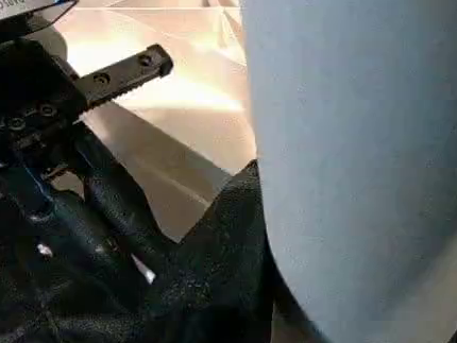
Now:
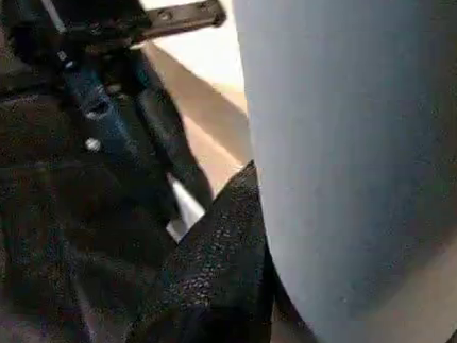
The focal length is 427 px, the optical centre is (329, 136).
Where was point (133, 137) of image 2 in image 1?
[89, 226]
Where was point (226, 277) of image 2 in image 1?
on the gripper
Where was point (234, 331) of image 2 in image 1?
on the gripper
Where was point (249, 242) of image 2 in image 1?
on the gripper
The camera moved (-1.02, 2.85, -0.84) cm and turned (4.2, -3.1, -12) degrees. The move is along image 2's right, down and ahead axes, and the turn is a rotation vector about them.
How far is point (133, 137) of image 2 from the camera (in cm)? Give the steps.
Same point in image 1: (89, 226)
Lens distortion: small
With the camera's turn undone = (89, 226) rotated by (-4.2, 3.1, 12) degrees = (99, 207)
Parallax in y = 207 − 137 = 70 px
Pixels from centre = 207 − 136 = 71 px
Depth = (focal length × move down − pixels from centre × move ahead) / parallax = (427 × 2.85 − 71 × (-0.84)) / 70 = (1216.95 − (-59.64)) / 70 = 1276.59 / 70 = 18.2 cm
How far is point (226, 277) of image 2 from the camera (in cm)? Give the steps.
Same point in image 1: it moves with the camera, so can't triangulate
Estimated depth ≈ 6.6 cm
